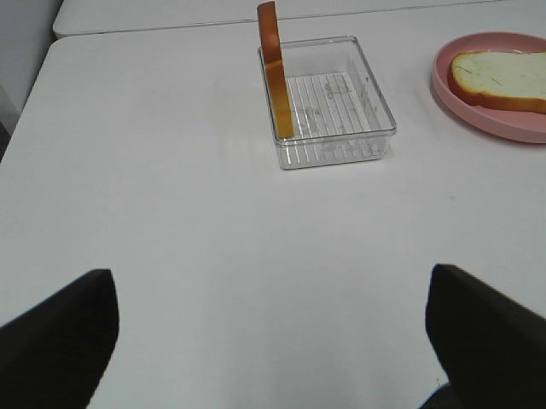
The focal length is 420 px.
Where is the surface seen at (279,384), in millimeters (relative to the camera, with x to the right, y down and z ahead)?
(6, 157, 335)

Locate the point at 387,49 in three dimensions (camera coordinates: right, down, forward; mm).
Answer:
(175, -205, 636)

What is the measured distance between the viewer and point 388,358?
0.346 meters

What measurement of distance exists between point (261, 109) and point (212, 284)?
25.6cm

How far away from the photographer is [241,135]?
0.525 meters

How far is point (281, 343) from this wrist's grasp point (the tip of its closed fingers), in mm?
256

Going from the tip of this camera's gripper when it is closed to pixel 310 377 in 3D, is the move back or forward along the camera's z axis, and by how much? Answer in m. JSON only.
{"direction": "forward", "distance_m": 0.217}

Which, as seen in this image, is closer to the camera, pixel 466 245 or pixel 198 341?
pixel 198 341

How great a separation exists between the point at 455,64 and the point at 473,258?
288 millimetres

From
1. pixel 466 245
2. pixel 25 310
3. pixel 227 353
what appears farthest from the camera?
pixel 466 245

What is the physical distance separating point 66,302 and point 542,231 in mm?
454

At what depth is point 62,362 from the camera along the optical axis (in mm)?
91

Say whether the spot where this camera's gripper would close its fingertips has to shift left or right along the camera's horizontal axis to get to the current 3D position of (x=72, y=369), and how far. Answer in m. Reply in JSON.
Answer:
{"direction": "left", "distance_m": 0.045}

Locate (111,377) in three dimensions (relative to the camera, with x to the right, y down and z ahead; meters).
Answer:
(-0.129, 0.154, 0.343)

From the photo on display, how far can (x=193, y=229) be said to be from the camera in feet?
1.423

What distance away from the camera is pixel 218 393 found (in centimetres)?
33.2

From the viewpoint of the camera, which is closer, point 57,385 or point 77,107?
point 57,385

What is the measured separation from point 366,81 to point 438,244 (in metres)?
0.229

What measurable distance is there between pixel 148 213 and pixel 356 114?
0.934 feet

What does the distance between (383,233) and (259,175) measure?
150 millimetres

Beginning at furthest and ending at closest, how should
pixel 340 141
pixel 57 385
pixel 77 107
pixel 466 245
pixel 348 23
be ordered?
pixel 348 23 → pixel 77 107 → pixel 340 141 → pixel 466 245 → pixel 57 385

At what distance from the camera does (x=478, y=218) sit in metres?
0.434

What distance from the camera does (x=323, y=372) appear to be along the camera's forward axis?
0.340m

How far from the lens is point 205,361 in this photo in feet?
1.142

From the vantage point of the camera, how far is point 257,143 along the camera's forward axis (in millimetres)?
514

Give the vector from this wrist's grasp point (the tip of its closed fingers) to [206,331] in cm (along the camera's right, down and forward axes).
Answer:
(-5.6, 9.4, 24.4)

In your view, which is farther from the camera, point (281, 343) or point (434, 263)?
point (434, 263)
